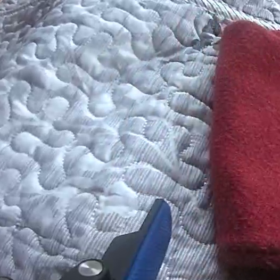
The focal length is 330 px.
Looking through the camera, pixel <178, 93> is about 22.6 cm away.
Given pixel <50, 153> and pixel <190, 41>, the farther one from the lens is pixel <190, 41>.
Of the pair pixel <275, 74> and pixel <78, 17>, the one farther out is pixel <78, 17>.
